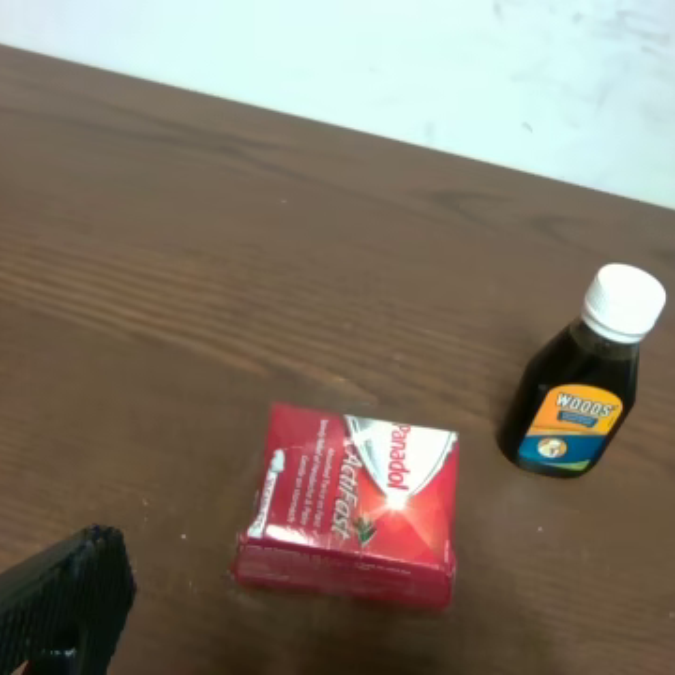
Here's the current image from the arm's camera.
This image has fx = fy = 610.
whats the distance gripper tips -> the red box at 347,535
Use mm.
143
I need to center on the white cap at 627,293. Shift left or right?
right
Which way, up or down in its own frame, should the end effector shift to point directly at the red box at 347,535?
down
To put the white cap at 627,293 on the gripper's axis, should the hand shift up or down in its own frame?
down
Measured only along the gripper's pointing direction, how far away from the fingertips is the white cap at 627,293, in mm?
163
